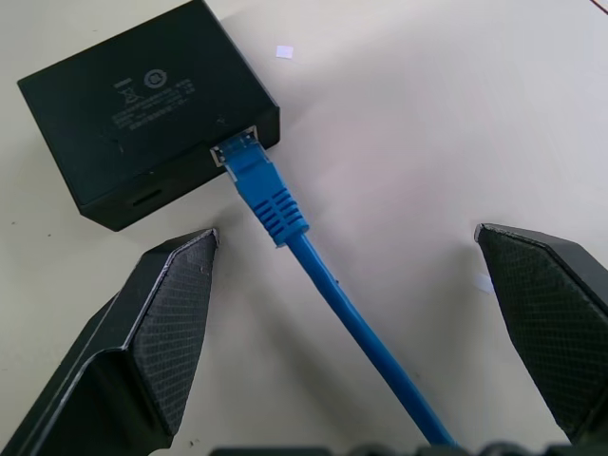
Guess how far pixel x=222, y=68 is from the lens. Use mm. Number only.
100
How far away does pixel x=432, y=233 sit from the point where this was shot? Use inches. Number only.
4.2
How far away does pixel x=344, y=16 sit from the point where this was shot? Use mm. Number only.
130
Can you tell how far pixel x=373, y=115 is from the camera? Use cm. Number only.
11.8
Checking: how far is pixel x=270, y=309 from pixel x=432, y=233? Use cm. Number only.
5.0
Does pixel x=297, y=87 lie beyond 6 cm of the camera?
yes
